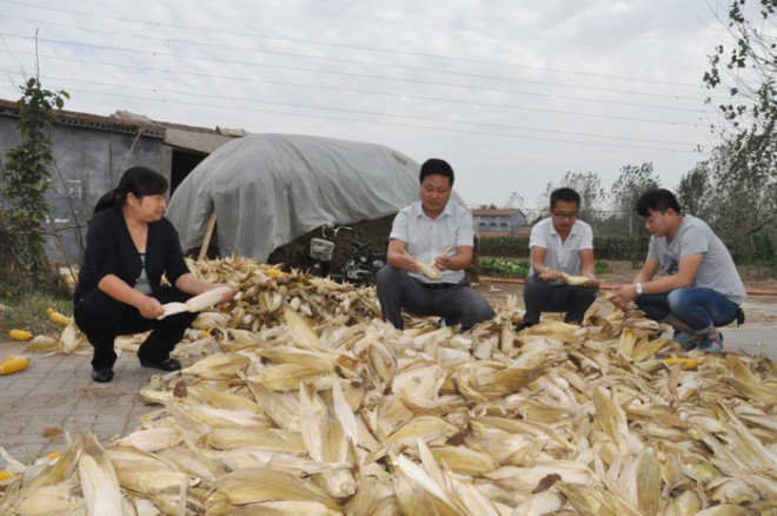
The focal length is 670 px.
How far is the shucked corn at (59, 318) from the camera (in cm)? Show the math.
Opposite edges: (46, 311), (69, 323)
Physical size ≈ 22.3 cm
Size in pixels = √((69 - 46)² + (323 - 311)²) = 26 px
Distance = focal length × physical size / size in pixels = 670 × 22.3 / 26 = 574.7 cm
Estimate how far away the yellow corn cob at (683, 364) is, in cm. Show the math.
Opposite edges: (665, 363), (698, 363)
Physical size ≈ 19.5 cm
Size in pixels = 698 - 665 = 33 px
Distance = focal length × physical size / size in pixels = 670 × 19.5 / 33 = 395.9 cm
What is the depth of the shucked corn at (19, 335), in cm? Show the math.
Opposite edges: (8, 334), (33, 336)
Physical size ≈ 20.0 cm
Size in pixels = √((33 - 8)² + (336 - 334)²) = 25 px
Distance = focal length × physical size / size in pixels = 670 × 20.0 / 25 = 536.0 cm
